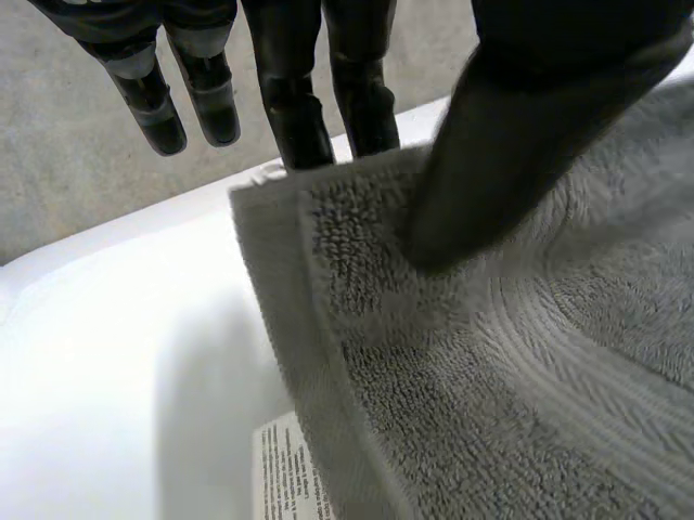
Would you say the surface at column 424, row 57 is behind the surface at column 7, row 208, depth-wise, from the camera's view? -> yep
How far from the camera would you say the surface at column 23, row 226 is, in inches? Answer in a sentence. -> Along the camera's viewing axis, the surface at column 23, row 226 is 20.7 inches out.
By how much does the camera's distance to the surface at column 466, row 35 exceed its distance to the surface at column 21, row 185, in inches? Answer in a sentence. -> The depth gap between the surface at column 21, row 185 and the farther surface at column 466, row 35 is 6.3 inches.
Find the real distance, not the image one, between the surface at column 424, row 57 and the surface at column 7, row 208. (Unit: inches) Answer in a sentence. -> Measured point to point, the surface at column 424, row 57 and the surface at column 7, row 208 are 24.0 inches apart.
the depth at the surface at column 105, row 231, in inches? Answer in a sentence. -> The camera sees the surface at column 105, row 231 at a depth of 20.7 inches.
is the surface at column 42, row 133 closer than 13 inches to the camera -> nope
